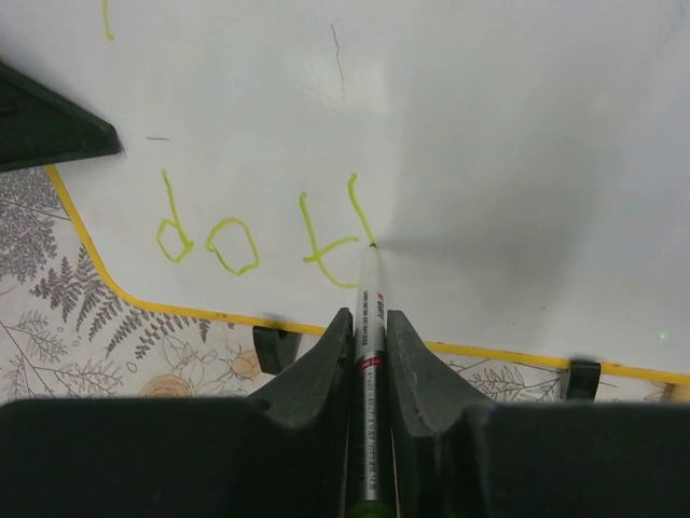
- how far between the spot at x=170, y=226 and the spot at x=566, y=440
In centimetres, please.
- ~23.3 cm
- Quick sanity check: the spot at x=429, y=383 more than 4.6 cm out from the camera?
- yes
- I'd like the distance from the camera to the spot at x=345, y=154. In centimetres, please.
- ~19.1 cm
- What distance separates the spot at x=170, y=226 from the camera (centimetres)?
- ~23.8 cm
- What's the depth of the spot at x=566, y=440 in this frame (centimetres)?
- ~3.1 cm
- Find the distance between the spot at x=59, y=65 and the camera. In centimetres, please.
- ~20.1 cm
